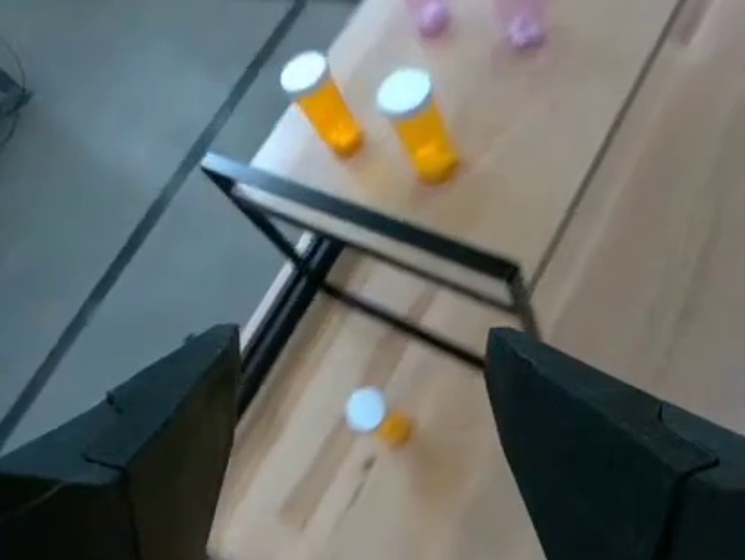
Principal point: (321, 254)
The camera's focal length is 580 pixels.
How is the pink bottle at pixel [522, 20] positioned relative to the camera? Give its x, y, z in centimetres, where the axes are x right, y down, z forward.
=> [11.1, -12.8, 31.9]
